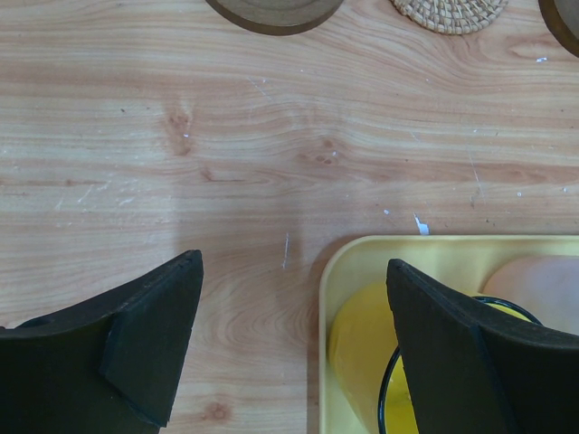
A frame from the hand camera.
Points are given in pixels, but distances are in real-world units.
So how far is the spot at pixel <145, 161> from the spot at pixel <35, 168>? A rough figure will do.

6 cm

Which one is more distant from the lens: the spot at pixel <186, 308> or the spot at pixel <286, 140>?

The spot at pixel <286, 140>

I'd like the distance from the camera to the spot at pixel <445, 193>. A rough figure will do.

24 cm

Quick check: how far is the spot at pixel <286, 140> from the spot at pixel <100, 290>? A rough figure will do.

14 cm

How far into the scene is the spot at pixel <35, 168>, counting from the camera? A rough figure will do.

19 cm

Between the spot at pixel <186, 308> and the spot at pixel <445, 193>, what's the distance? A rough figure will do.

19 cm

